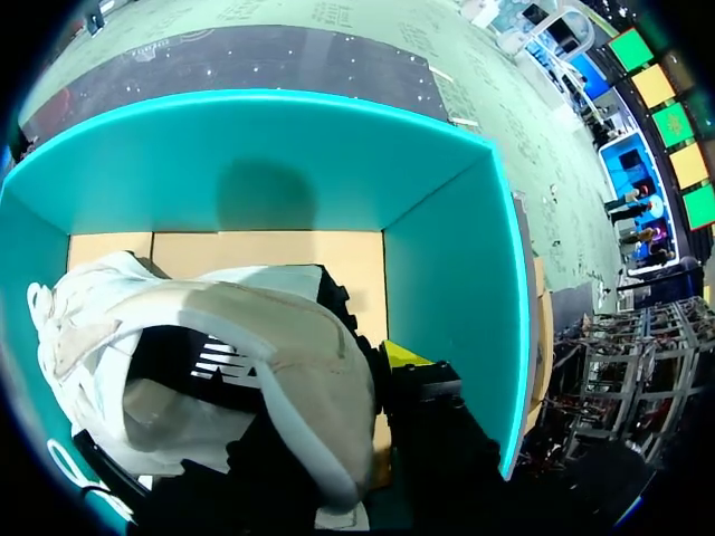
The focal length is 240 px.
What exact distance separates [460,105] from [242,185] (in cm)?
211.3

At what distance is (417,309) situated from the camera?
0.520 feet

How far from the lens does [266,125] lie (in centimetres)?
7.2

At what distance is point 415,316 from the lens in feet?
0.527

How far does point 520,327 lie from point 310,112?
11.7 cm

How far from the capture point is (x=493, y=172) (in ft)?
0.309

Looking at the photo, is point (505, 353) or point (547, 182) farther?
point (547, 182)

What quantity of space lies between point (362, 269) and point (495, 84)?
325.1 cm

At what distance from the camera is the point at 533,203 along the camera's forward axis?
1.655 meters

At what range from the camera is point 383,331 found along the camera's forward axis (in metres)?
0.198

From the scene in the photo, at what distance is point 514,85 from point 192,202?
4.115 meters

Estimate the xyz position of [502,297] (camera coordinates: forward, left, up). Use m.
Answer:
(0.091, -0.062, -0.018)

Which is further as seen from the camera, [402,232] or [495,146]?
[402,232]

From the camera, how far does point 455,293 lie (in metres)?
0.122

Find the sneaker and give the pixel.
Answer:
[145,300]

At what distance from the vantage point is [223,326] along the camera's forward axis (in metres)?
0.062

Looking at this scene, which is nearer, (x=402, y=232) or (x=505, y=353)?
(x=505, y=353)

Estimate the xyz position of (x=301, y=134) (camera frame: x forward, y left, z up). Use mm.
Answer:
(81, 24, 47)
